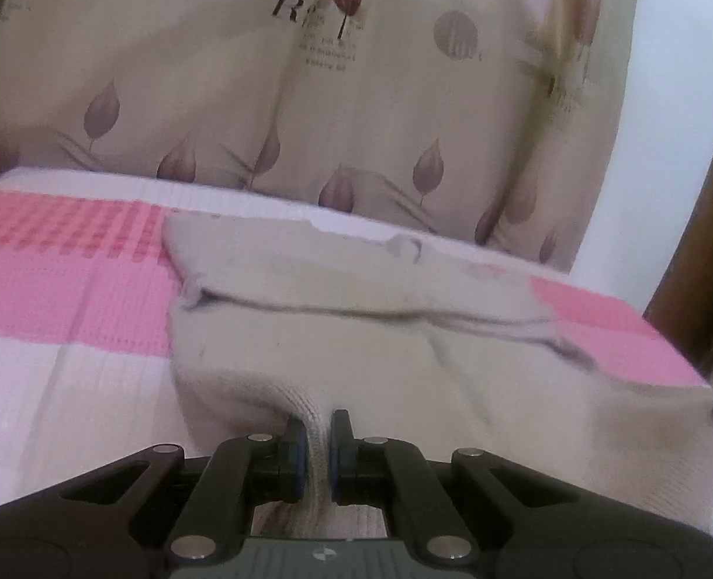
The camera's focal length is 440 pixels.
The estimated distance from the small beige knit garment at [328, 301] to the beige curtain at [328, 73] is 0.35 meters.
The estimated distance from point [408, 83] to point [381, 76] is 0.04 meters.
From where the picture was taken, point [138, 361] is about 0.26 meters away.
The depth of the beige curtain at [328, 73] minus the depth of the small beige knit garment at [328, 301] comes out to 0.17 meters.
As far as I can tell, point [171, 280] is 0.36 meters from the camera.
From where the picture was taken, point [381, 76] is about 0.58 meters away.
